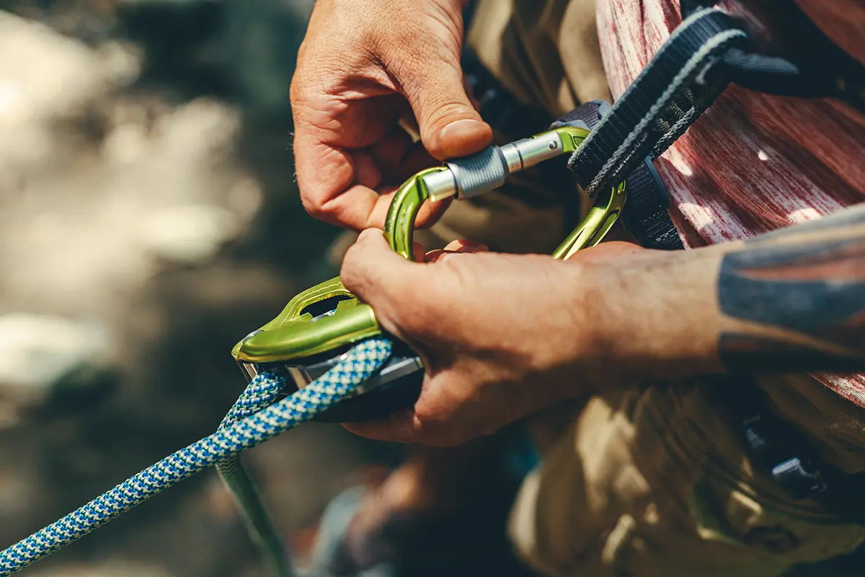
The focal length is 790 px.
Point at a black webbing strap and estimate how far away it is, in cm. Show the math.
Position in the image: (657, 122)
Endpoints: (622, 218), (713, 9)
Span in pixels = √((713 - 622)² + (218 - 9)²) = 228 px
Physical span ≈ 10.0 cm
Distance from the camera = focal length · physical span / span in pixels = 790 · 10.0 / 228 = 34.6 cm
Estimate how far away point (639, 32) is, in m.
0.38
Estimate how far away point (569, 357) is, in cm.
31.0
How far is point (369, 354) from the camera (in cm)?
32.9
